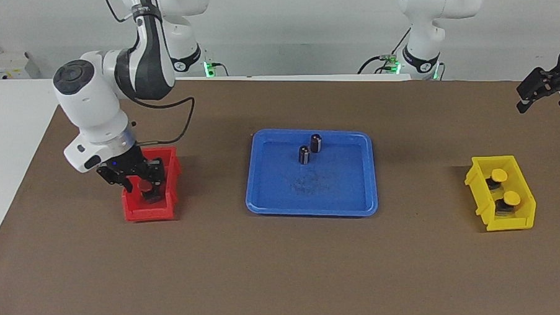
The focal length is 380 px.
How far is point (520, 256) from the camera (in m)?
0.91
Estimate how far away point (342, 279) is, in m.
0.87
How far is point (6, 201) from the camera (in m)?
0.97
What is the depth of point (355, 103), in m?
1.19
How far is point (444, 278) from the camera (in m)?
0.88
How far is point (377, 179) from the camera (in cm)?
101.2
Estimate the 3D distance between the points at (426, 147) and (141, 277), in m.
0.81
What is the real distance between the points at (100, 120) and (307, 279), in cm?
54.5
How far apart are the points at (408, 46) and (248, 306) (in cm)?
97.8
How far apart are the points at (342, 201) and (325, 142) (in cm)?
18.8
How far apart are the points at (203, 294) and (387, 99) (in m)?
0.78
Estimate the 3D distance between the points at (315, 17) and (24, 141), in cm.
125.4
